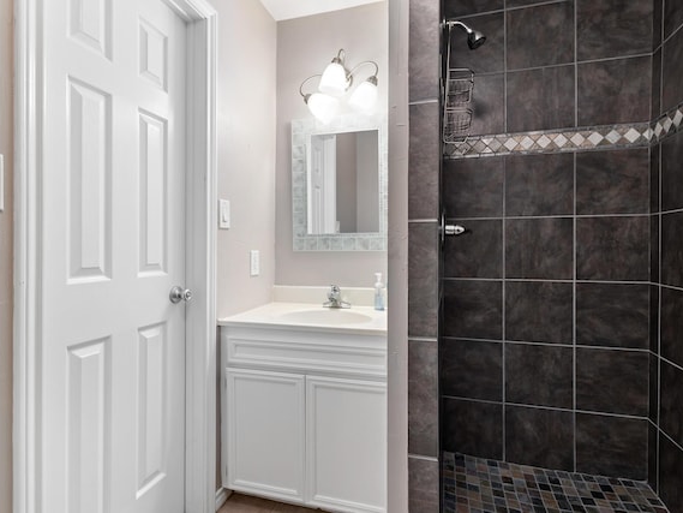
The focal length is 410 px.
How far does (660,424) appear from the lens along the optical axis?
1.52m

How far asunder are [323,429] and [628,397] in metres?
1.22

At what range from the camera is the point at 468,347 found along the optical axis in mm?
1832

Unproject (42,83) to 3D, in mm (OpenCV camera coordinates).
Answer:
(-723, -418, 998)

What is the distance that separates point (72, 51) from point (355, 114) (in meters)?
1.29

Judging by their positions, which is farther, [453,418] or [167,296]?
[453,418]

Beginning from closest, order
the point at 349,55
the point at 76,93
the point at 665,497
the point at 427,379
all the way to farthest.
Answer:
1. the point at 427,379
2. the point at 76,93
3. the point at 665,497
4. the point at 349,55

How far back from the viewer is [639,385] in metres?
1.63

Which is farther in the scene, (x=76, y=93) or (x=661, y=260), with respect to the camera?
(x=661, y=260)

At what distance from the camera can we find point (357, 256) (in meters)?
2.15

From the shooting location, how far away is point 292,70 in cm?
223

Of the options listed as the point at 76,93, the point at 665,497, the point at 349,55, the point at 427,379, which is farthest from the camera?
the point at 349,55

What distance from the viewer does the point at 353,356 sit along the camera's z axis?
60.9 inches

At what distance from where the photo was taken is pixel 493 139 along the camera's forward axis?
1777mm

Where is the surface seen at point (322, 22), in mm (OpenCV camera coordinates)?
(-101, -1235, 2178)

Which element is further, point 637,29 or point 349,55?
point 349,55

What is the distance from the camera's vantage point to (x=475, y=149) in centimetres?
180

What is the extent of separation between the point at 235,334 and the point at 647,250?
1672 millimetres

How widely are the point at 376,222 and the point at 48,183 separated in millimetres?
1410

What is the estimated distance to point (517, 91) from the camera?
1749mm

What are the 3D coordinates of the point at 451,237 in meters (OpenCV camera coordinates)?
(0.49, -0.08, 1.83)

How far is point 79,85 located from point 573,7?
1.83m

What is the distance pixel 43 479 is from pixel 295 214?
60.0 inches
